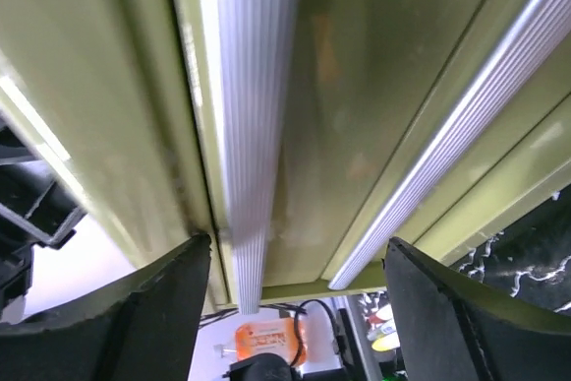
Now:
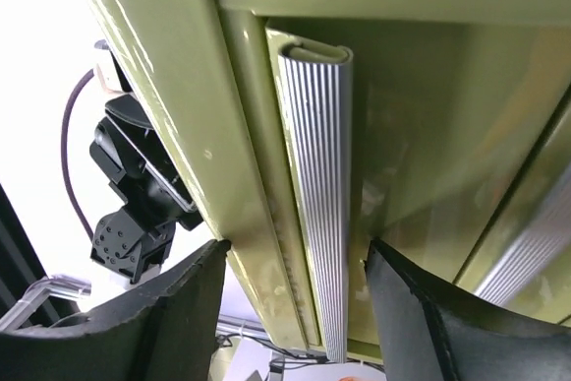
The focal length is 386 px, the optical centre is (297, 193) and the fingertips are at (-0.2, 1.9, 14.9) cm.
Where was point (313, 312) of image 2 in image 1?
[221, 272]
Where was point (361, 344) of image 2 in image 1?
[269, 289]
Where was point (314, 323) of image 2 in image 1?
[222, 283]
